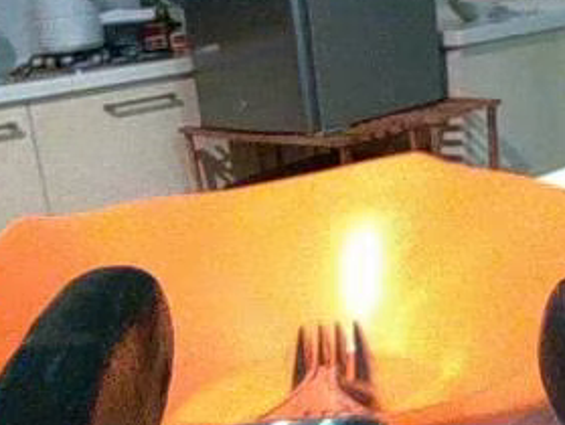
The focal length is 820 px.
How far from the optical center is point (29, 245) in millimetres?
257

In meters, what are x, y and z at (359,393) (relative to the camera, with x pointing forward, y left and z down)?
(0.241, -0.023, 0.054)

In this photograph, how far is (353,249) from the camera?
293 millimetres

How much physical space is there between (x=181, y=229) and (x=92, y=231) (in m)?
0.03

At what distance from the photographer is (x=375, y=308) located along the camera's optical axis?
0.28 meters

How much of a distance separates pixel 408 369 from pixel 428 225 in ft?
0.19

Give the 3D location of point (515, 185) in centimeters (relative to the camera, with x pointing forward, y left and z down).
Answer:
(26.7, -7.6, -0.9)

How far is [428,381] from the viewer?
24.2cm

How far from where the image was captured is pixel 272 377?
263 millimetres

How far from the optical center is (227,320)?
0.28 m

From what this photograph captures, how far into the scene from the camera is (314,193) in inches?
12.08

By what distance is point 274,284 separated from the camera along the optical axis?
0.949ft

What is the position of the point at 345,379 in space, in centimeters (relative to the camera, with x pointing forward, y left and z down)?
(24.9, -1.9, 5.1)

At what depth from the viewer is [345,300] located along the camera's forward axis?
0.28 meters

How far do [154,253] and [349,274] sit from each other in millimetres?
68

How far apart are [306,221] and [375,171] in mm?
32

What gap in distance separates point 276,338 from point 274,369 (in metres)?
0.01
